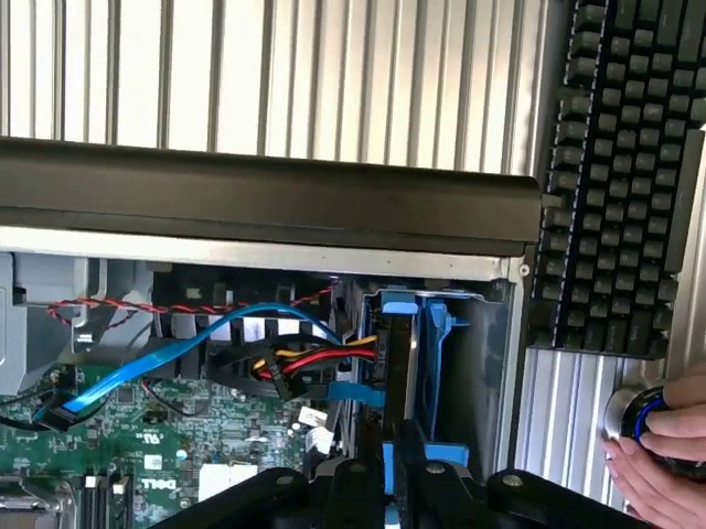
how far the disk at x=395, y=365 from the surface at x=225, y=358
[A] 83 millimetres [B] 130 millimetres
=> A
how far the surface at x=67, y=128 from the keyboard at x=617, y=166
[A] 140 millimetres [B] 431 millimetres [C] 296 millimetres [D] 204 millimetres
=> B
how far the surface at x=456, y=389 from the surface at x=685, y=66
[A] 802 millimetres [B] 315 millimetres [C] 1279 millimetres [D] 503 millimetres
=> B
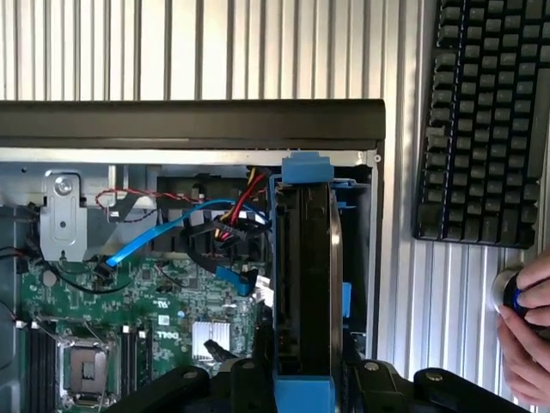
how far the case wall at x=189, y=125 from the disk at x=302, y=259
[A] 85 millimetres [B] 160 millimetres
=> B
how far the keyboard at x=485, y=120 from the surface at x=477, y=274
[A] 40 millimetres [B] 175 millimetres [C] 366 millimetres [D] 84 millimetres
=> B
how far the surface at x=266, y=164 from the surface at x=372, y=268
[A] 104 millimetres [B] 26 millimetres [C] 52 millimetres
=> A
